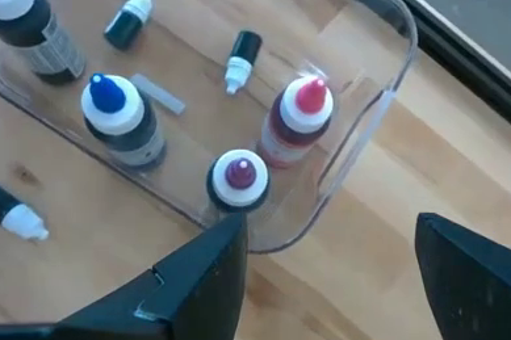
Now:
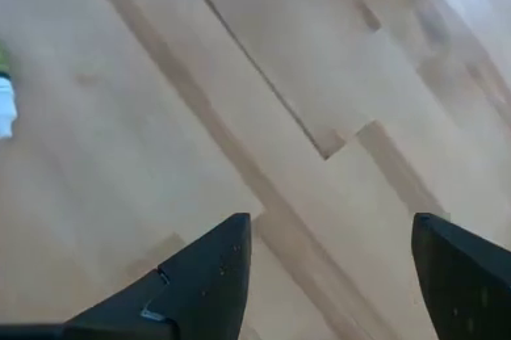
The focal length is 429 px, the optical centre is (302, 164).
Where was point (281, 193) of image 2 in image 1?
out of view
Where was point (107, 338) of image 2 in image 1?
on the gripper
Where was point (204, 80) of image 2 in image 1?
out of view
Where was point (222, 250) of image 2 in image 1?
on the gripper
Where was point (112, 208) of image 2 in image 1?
out of view
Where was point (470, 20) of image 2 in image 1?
[299, 268]
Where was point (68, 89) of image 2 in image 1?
out of view
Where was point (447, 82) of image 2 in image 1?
out of view
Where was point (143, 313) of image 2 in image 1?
on the gripper
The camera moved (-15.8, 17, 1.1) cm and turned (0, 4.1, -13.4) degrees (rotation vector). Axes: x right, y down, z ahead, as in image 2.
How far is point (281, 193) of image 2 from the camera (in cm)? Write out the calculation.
Match in image 1: out of view, so can't triangulate
Depth ≈ 23.3 cm
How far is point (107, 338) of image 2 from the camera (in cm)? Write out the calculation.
Match in image 1: it moves with the camera, so can't triangulate
Depth ≈ 4.1 cm
